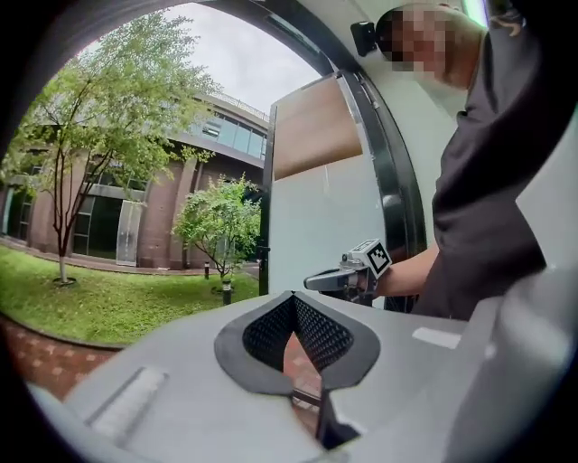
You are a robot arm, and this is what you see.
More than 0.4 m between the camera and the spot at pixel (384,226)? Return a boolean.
True
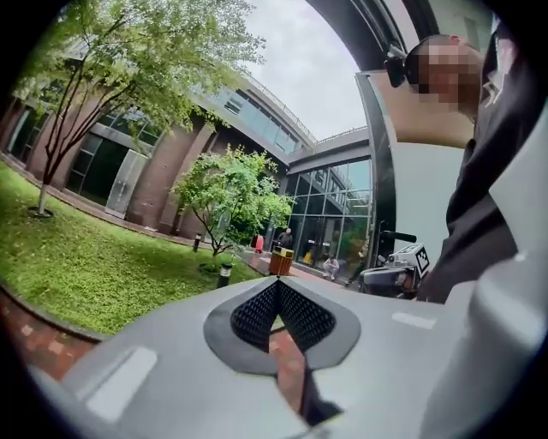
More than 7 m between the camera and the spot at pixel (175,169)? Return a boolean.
False
